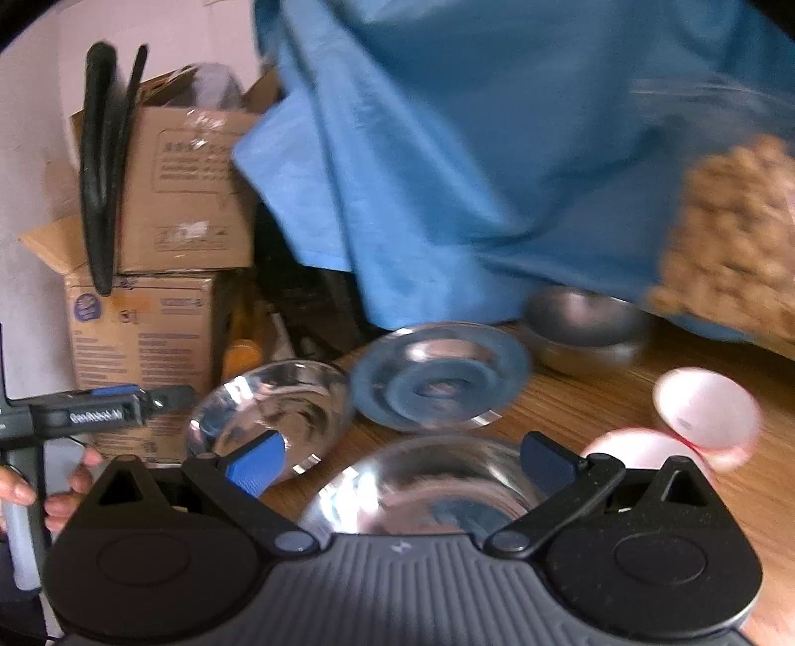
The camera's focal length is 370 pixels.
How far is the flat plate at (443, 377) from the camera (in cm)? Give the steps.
Actual size ≈ 15.6 cm
Edges: (350, 381), (530, 372)
Size in pixels = √((530 − 350)² + (381 − 372)²) = 180 px
Depth = focal length × actual size ÷ size in pixels = 370 × 15.6 ÷ 180 = 32.1 cm
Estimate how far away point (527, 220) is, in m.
0.378
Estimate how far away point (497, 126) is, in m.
0.315
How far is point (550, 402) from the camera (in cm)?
28.5
